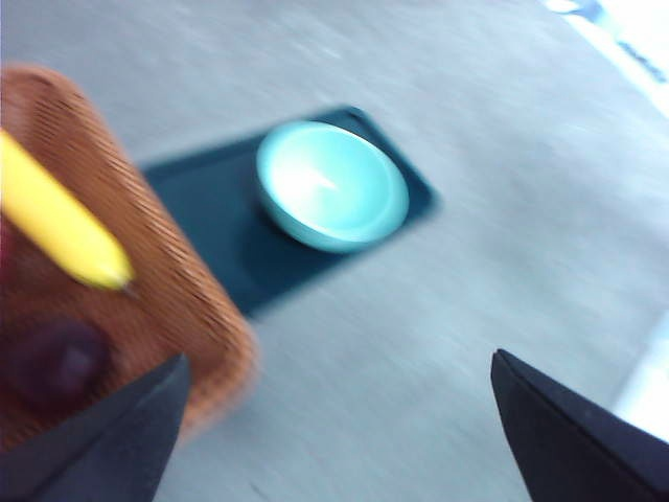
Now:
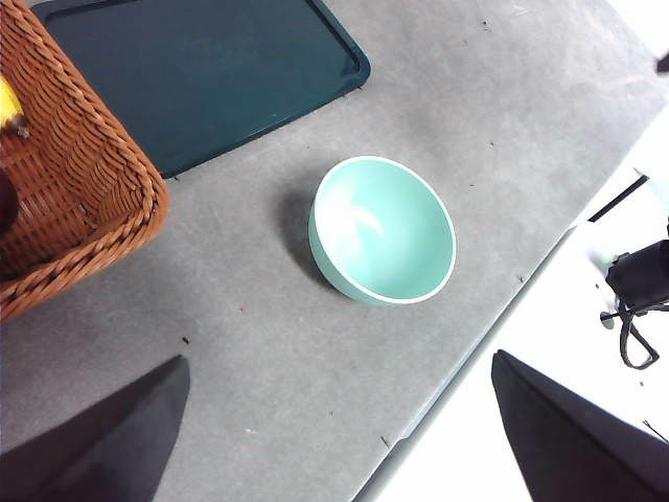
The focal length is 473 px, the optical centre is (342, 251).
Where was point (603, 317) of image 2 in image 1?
out of view
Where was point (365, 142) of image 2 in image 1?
[437, 274]
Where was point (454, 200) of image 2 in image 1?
[532, 331]
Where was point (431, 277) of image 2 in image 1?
hidden
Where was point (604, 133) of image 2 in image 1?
out of view
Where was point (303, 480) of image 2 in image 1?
out of view
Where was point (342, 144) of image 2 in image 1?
[414, 278]
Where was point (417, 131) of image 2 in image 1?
[488, 259]
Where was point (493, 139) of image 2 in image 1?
[568, 264]
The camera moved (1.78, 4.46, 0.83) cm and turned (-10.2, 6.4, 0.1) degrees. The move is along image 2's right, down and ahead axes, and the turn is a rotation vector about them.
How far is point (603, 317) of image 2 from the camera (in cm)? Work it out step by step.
In image 1: out of view, so can't triangulate
Estimated depth ≈ 49.3 cm
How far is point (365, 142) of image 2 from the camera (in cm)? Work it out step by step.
In image 1: (437, 274)
Lens distortion: small
Without the rotation = (437, 274) rotated by (10.2, -6.4, -0.1) degrees = (383, 190)
Disparity in y = 190 - 142 = 48 px
Pixels from centre = 190 - 251 = -61 px
Depth = (focal length · move down - pixels from centre · move ahead) / disparity = (473 · 4.46 - (-61) · 0.83) / 48 = (2109.58 - (-50.63)) / 48 = 2160.21 / 48 = 45.0 cm
